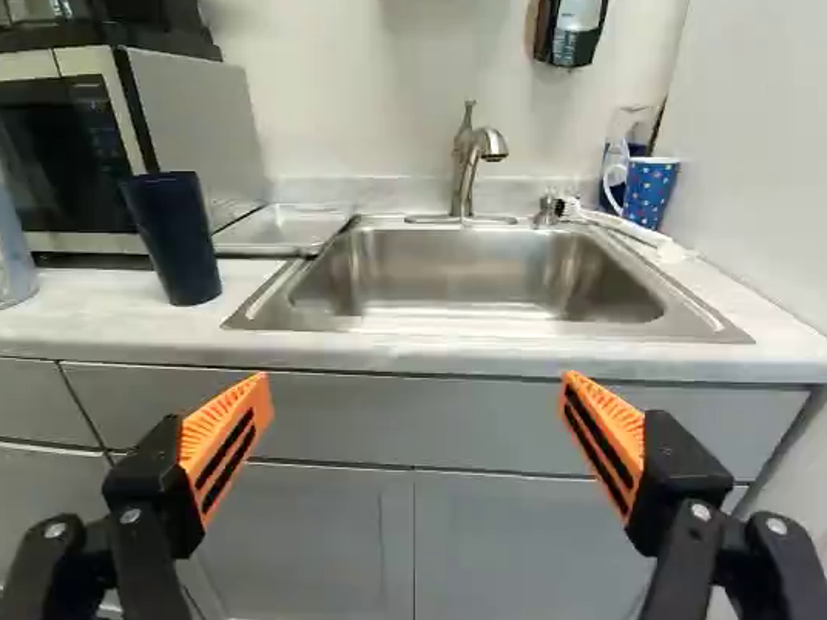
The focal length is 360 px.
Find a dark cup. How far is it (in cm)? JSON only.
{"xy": [167, 205], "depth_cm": 41.3}
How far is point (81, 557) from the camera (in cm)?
9.8
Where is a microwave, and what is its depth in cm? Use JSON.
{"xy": [77, 121], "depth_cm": 48.2}
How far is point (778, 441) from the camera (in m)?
0.405
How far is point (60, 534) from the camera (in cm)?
9.6
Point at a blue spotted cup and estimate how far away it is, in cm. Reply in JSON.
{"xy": [653, 176], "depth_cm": 66.5}
